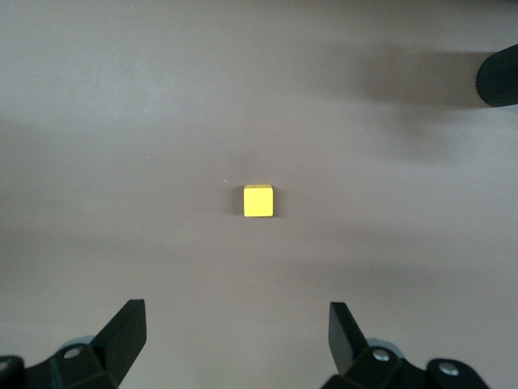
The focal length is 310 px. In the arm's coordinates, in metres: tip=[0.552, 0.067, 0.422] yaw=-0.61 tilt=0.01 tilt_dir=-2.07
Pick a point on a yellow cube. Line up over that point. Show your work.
Yellow cube: pixel (257, 196)
Where the gripper would land: (252, 202)
Offset right in the picture ~ 0.010 m
Offset up in the picture ~ 0.010 m
Picture right, in the arm's axes = (cos(yaw), sin(yaw)) = (cos(-0.61), sin(-0.61)) = (0.820, -0.573)
Picture up, in the arm's axes = (-sin(yaw), cos(yaw)) = (0.573, 0.820)
Move = offset right * picture right + offset up * picture up = 0.010 * (0.820, -0.573) + 0.010 * (0.573, 0.820) = (0.014, 0.002) m
Target = tip + move = (0.552, 0.067) + (0.014, 0.002) = (0.566, 0.069) m
Distance to move = sqrt(0.014**2 + 0.002**2) = 0.014 m
Lined up before the move (within 0.02 m)? 0.014 < 0.02, so yes
